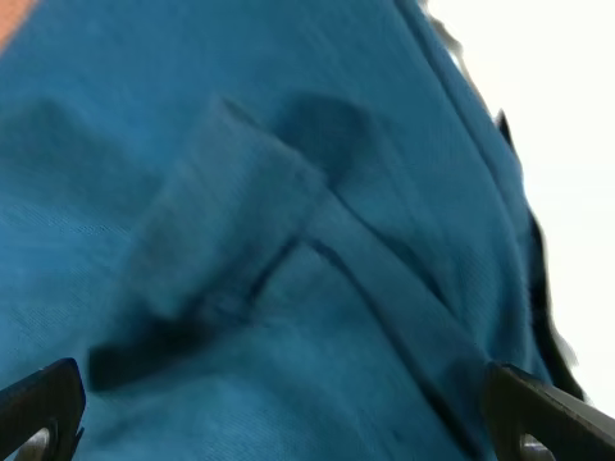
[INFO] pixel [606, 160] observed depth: 10.4cm
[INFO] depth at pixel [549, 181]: 10.7cm
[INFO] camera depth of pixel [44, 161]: 15.1cm
